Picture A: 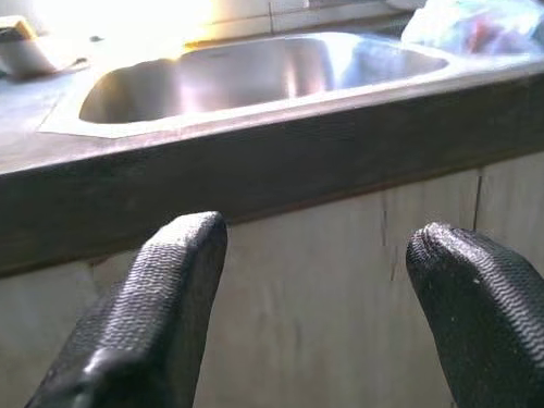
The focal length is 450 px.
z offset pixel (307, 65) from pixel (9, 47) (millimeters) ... 134
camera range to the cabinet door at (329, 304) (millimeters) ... 473
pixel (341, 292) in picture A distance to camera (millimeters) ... 469
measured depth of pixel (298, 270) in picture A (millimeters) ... 440
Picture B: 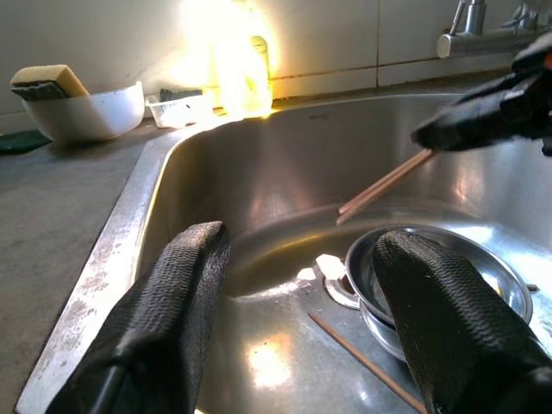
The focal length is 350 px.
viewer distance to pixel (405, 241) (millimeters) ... 90
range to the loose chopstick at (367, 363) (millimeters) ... 340
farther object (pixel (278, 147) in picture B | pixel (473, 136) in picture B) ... pixel (278, 147) in picture B
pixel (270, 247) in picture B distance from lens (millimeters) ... 517
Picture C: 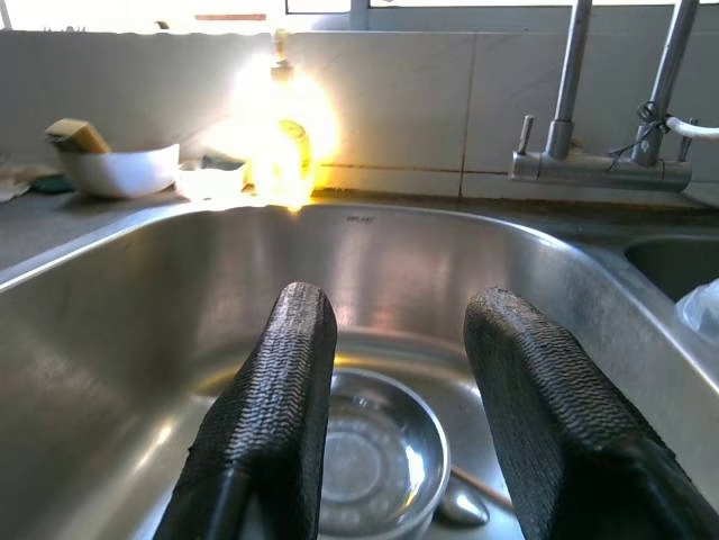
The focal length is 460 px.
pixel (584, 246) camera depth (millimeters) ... 420
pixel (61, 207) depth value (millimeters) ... 508
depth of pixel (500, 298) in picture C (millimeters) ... 92
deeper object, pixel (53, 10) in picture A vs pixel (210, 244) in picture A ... pixel (53, 10) in picture A
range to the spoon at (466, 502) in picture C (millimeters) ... 388
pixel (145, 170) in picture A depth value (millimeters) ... 338
